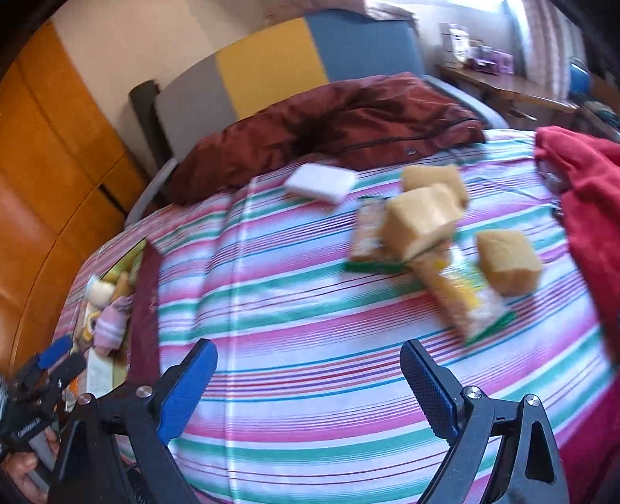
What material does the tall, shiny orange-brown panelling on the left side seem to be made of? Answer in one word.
Wood

Guess how far the white block at pixel (320, 182) is from the lens. I need it in cm. Format: JSON
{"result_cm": 33.4}

The green-edged packet at pixel (368, 237) vs the yellow packet at pixel (462, 300): is the first one nearer the camera? Format: JSON
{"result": false}

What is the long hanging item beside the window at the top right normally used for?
Blocking light and giving privacy

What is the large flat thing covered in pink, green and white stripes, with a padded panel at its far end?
It is a bed covered with a striped sheet.

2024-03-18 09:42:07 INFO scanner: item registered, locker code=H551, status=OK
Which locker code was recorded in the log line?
H551

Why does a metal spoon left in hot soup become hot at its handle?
Metal conducts heat well, so heat travels from the soup along the spoon to the handle.

